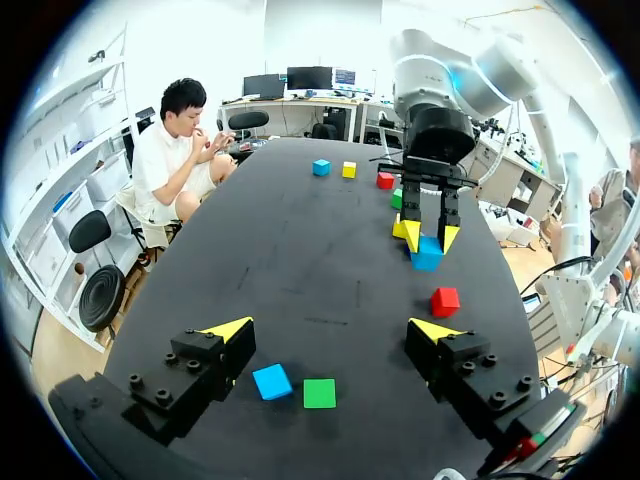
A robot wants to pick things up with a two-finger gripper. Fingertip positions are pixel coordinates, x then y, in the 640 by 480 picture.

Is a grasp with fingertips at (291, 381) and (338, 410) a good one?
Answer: No

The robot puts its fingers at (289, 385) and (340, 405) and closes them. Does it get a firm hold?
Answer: No

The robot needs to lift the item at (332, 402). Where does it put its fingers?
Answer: [[299, 421], [338, 367]]

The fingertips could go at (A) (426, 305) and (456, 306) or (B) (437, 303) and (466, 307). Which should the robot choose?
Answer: A

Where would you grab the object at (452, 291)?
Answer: [[421, 308], [461, 312]]

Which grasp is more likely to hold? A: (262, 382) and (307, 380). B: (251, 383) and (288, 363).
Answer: B

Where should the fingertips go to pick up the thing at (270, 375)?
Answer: [[267, 363], [275, 407]]

